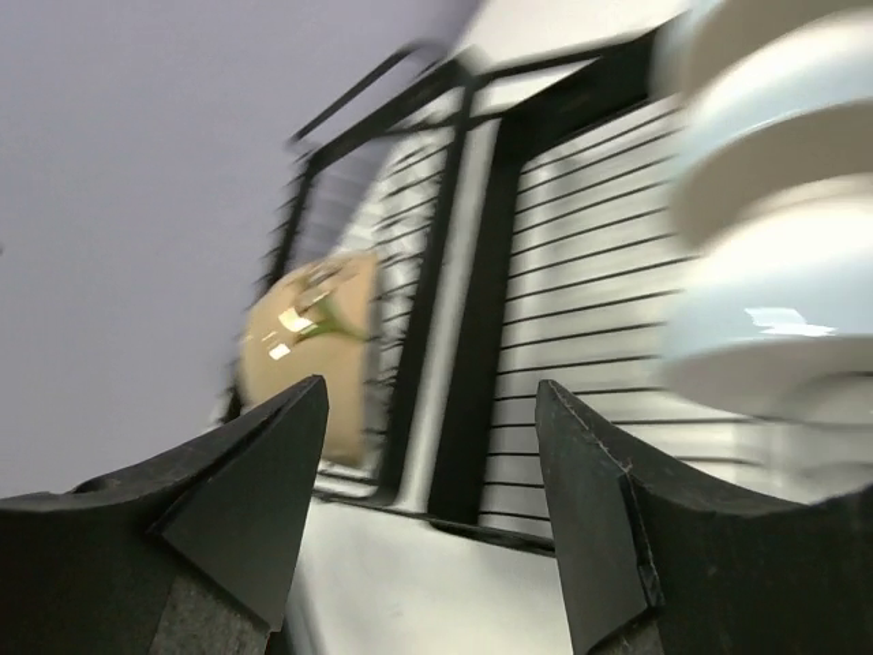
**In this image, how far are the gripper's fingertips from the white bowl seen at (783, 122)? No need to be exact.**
Roughly 14 cm.

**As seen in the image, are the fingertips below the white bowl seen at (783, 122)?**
Yes.

